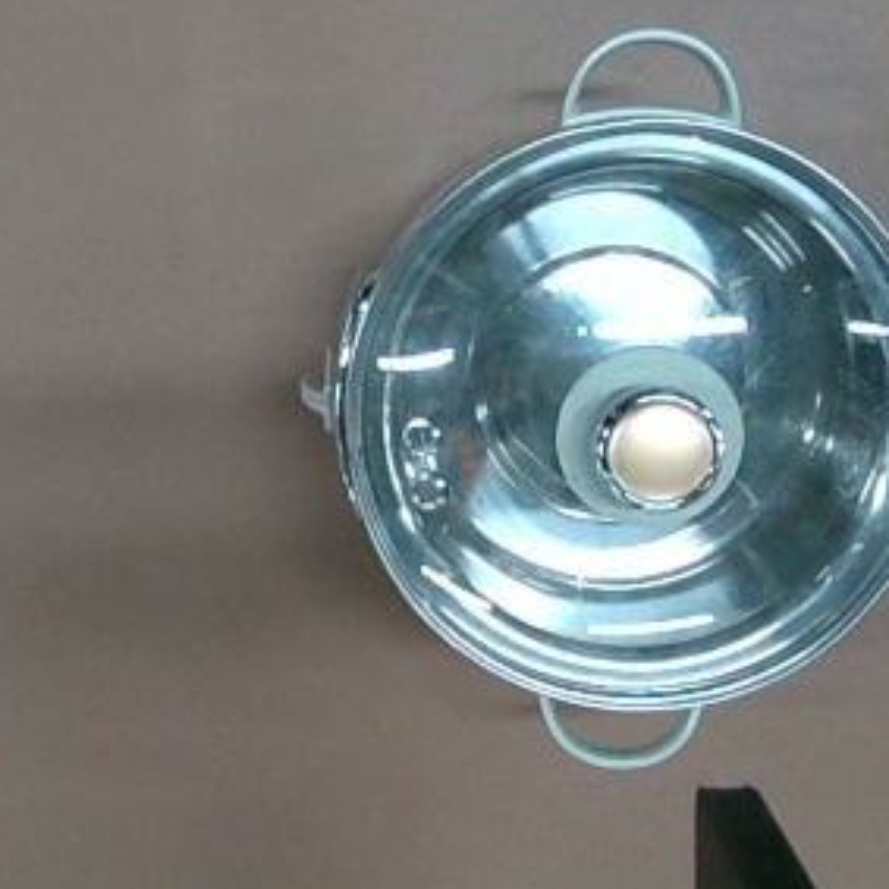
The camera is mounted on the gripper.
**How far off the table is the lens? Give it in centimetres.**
61.5 centimeters

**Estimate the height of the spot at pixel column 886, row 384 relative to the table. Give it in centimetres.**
9.7 centimeters

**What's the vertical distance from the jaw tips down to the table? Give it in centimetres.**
46.1 centimeters

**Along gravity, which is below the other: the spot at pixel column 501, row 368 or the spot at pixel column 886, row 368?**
the spot at pixel column 501, row 368

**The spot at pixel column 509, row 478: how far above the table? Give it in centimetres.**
5.7 centimeters

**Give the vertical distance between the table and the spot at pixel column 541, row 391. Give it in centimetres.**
4.3 centimeters

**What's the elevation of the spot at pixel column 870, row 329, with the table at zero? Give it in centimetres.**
9.6 centimeters

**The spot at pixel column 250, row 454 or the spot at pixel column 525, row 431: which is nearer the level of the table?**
the spot at pixel column 250, row 454

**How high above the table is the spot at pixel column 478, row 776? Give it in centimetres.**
0.0 centimeters

